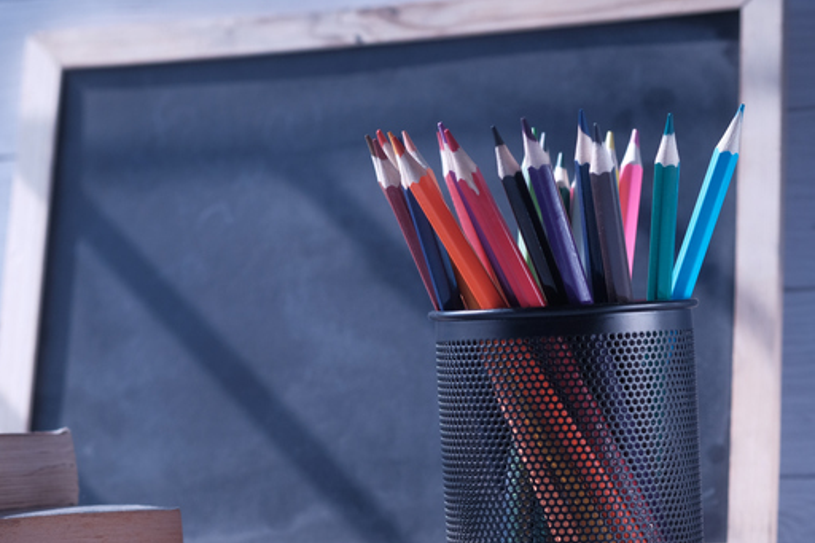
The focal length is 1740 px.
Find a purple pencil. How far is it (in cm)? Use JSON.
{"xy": [554, 218], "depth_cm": 51.8}
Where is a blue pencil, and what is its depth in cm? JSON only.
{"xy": [707, 209], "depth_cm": 53.5}
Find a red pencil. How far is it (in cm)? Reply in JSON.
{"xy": [491, 226], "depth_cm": 52.1}
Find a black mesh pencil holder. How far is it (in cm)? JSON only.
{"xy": [570, 473], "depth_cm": 52.2}
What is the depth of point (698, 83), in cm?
67.2
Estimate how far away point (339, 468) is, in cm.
68.2
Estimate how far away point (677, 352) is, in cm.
53.8
